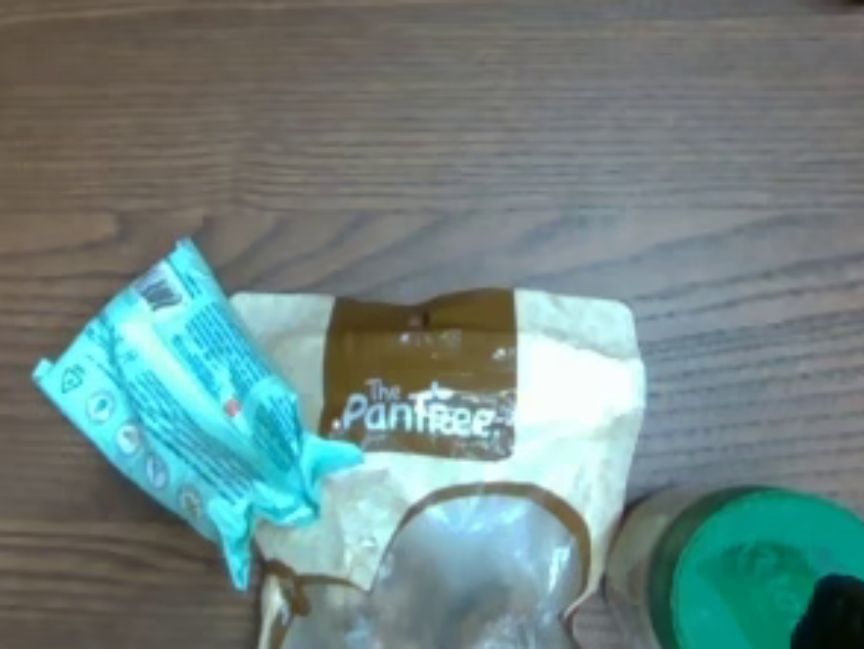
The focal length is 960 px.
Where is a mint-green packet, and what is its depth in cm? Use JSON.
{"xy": [163, 386], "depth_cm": 33.6}
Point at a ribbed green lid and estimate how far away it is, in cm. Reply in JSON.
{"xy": [756, 541], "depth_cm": 26.6}
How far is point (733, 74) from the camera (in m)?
0.379
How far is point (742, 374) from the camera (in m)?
0.357
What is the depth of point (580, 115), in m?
0.381
